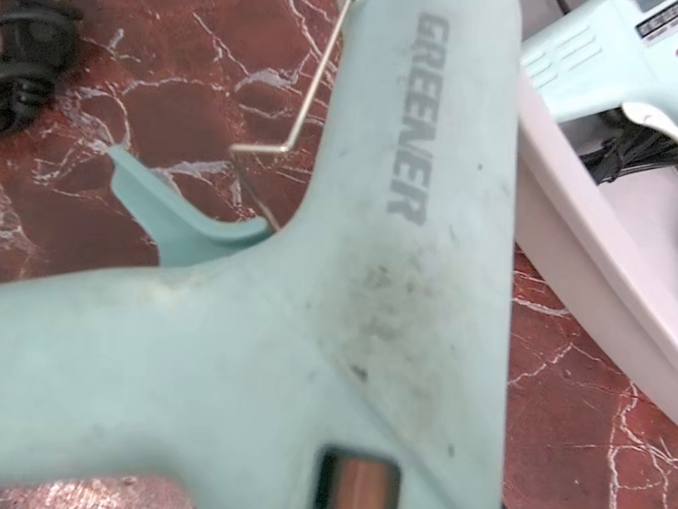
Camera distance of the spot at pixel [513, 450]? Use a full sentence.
In camera coordinates, the spot at pixel [513, 450] has a depth of 219 mm.
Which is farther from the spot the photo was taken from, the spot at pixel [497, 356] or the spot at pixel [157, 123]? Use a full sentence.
In this photo, of the spot at pixel [497, 356] and the spot at pixel [157, 123], the more distant one is the spot at pixel [157, 123].
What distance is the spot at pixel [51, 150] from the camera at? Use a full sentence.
The spot at pixel [51, 150] sits 192 mm from the camera.
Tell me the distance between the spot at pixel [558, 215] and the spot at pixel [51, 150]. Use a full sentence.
From the spot at pixel [558, 215] to the spot at pixel [51, 150] it is 195 mm.
